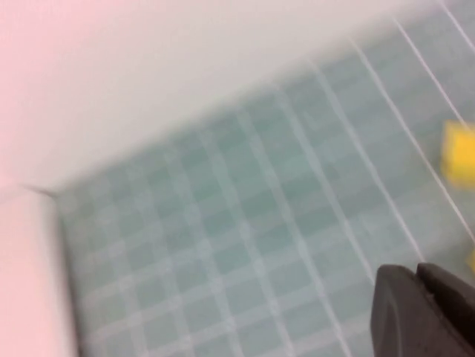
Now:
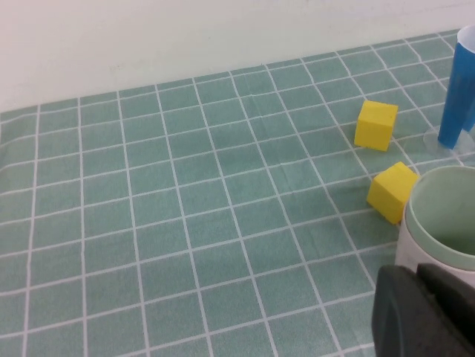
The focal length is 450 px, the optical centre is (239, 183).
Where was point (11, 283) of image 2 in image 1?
out of view
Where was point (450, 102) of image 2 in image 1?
out of view
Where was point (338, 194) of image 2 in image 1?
[435, 260]
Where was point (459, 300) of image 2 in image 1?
on the gripper
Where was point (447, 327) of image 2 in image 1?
on the gripper
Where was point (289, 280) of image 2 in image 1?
out of view
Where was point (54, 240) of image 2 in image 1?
[158, 343]
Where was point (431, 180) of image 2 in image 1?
out of view
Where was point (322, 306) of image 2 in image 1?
out of view
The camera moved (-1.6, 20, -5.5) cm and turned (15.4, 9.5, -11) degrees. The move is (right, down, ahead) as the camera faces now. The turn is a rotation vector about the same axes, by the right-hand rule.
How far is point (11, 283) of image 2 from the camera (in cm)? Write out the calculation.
Match in image 1: out of view, so can't triangulate
Estimated depth ≈ 41.4 cm
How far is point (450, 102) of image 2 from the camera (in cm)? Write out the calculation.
Match in image 1: out of view, so can't triangulate
Estimated depth ≈ 45.8 cm
